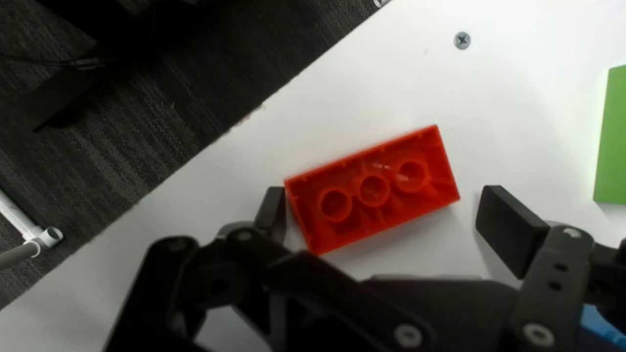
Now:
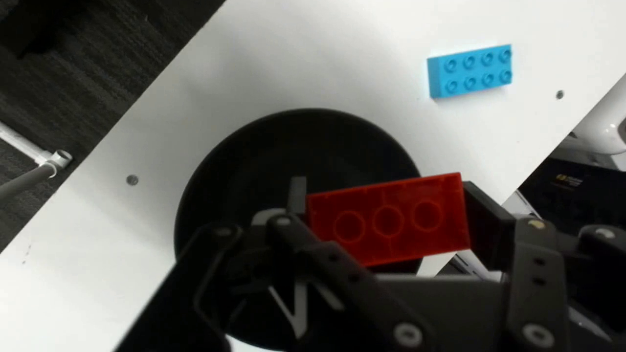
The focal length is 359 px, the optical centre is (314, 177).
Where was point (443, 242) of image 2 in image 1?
moved
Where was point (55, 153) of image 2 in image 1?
[46, 230]
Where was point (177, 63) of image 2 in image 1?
[30, 296]
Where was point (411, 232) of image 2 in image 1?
moved
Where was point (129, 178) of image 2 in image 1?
out of view
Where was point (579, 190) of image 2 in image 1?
out of view
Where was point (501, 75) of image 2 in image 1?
out of view
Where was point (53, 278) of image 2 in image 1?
out of view
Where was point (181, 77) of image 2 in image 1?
[34, 319]
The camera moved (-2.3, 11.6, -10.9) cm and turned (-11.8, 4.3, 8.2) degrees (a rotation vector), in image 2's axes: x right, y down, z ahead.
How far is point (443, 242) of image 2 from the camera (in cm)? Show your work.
Match in image 1: it moved, so can't triangulate
Depth ≈ 15.1 cm
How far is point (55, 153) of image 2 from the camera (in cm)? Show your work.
Match in image 1: (46, 230)
Lens distortion: small
With the camera's turn undone = (46, 230) rotated by (11.8, -4.3, -8.2) degrees = (13, 198)
Parallax in y = 198 - 153 = 45 px
Pixels from centre = 198 - 177 = 21 px
Depth = (focal length * move down - pixels from centre * move ahead) / parallax = (359 * 11.6 - 21 * (-10.9)) / 45 = (4164.4 - (-228.9)) / 45 = 4393.3 / 45 = 97.6 cm
